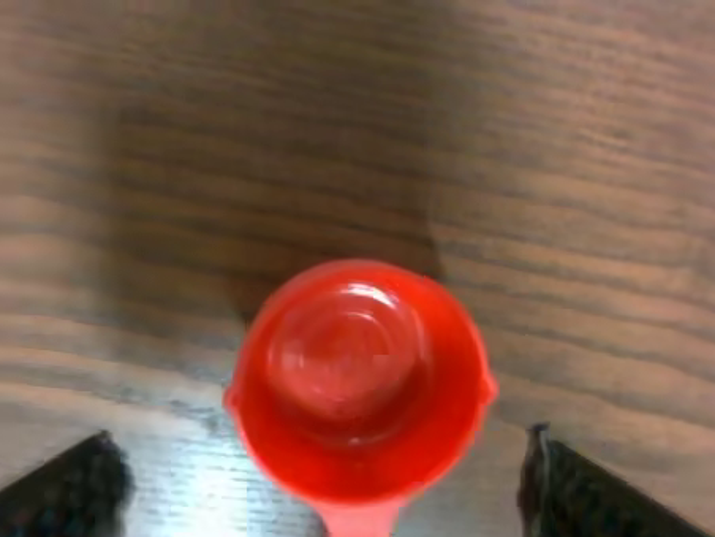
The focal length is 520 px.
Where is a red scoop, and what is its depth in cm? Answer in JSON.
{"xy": [359, 396], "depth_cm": 15.1}
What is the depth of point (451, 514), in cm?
16.9
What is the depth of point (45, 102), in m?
0.145
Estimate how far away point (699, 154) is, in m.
0.169
